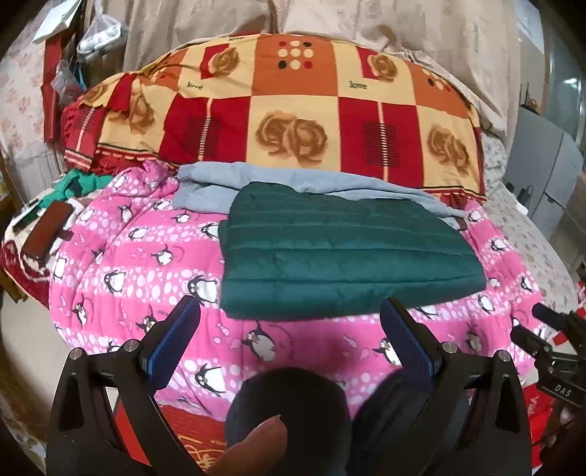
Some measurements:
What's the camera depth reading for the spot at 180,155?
56.5 cm
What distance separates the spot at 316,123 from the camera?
59.1 cm
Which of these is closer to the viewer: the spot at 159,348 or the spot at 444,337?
The spot at 159,348
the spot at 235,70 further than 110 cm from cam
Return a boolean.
False
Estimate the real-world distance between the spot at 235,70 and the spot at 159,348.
76.6 cm
